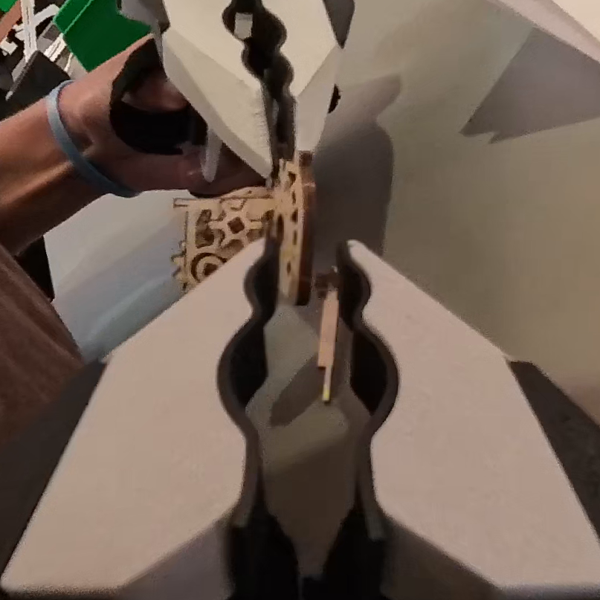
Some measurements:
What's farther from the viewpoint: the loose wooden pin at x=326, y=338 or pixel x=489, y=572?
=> That would be the loose wooden pin at x=326, y=338.
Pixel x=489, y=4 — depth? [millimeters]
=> Its depth is about 295 mm.
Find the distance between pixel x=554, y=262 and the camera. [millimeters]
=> 191 mm or so.
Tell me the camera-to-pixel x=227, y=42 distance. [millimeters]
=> Pixel x=227, y=42 sits about 195 mm away.
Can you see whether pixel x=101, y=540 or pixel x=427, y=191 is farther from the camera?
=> Pixel x=427, y=191 is farther.
